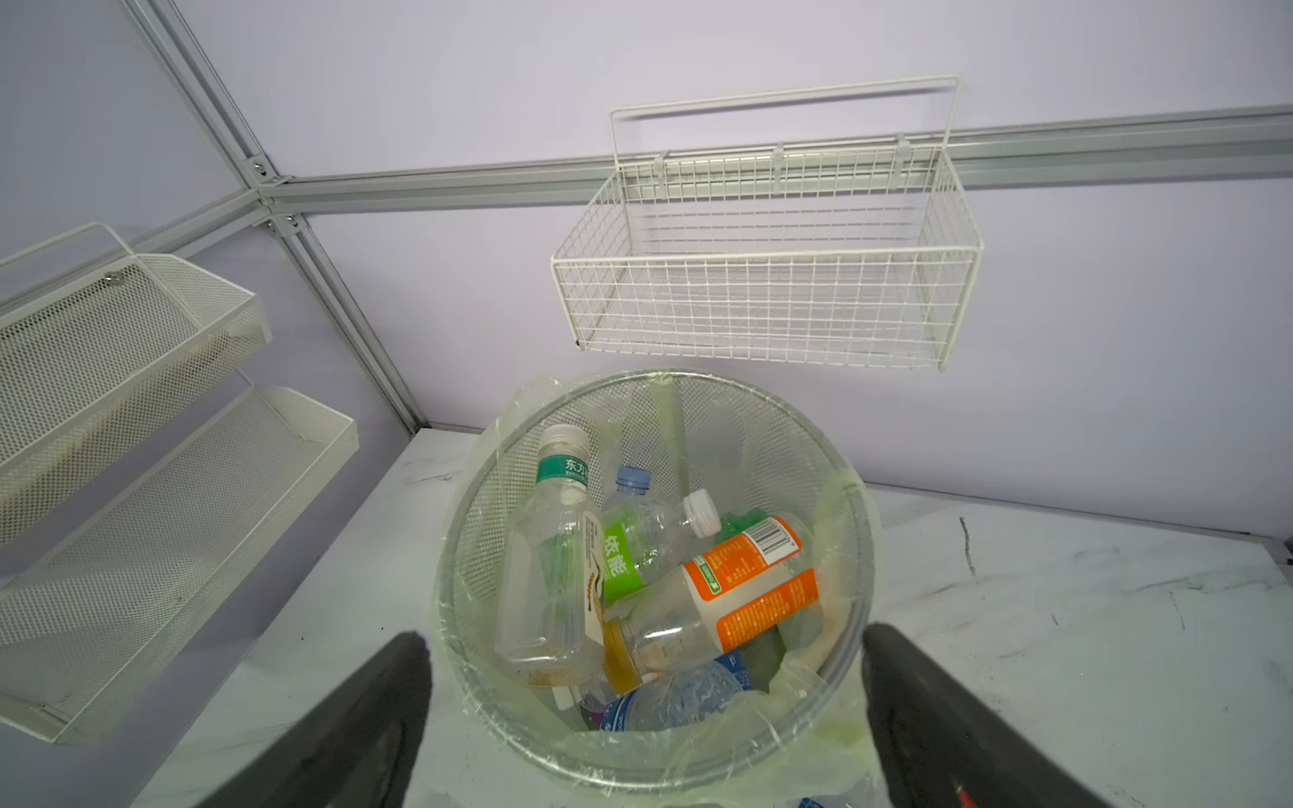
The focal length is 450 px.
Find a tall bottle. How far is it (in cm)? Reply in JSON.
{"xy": [551, 560], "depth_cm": 28.7}
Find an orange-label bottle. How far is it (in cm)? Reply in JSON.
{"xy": [749, 586], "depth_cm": 29.3}
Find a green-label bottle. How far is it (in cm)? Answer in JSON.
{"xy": [623, 553], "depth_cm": 33.1}
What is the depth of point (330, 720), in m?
0.071
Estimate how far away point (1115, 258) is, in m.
0.374
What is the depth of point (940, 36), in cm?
31.4
